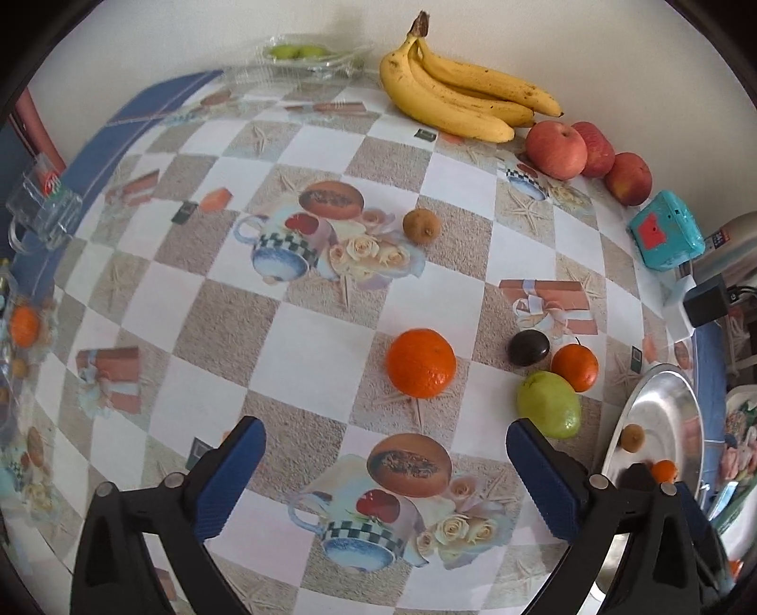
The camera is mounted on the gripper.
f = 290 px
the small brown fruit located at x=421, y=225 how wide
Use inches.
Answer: 1 inch.
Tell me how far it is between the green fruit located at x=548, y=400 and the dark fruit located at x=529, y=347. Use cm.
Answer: 4 centimetres.
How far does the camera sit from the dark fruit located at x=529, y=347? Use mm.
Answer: 172 millimetres.
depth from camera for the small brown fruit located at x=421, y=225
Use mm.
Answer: 188 millimetres.
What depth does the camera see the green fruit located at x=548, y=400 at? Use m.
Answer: 0.15 metres.
